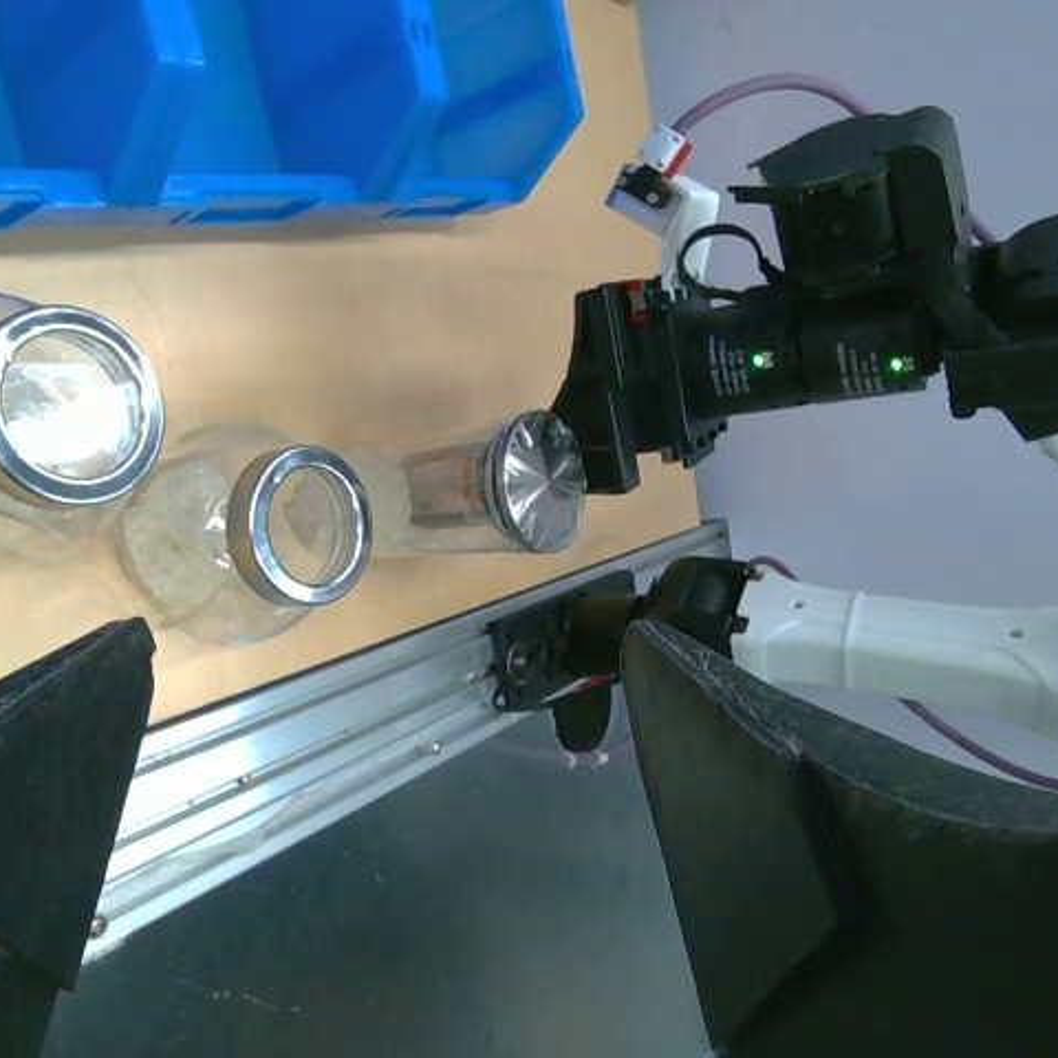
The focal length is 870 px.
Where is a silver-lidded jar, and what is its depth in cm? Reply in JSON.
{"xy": [1, 413], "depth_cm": 27.3}
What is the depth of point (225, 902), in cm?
44.9
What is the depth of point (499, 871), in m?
0.61
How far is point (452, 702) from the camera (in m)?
0.59
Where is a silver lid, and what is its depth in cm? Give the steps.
Location: (34, 483)
Opposite edges: (59, 307), (59, 503)
Apparent span = 503 − 307 = 196 px
Actual span ≈ 6.6 cm
Depth = focal length × actual span ÷ apparent span = 870 × 6.6 ÷ 196 = 29.3 cm
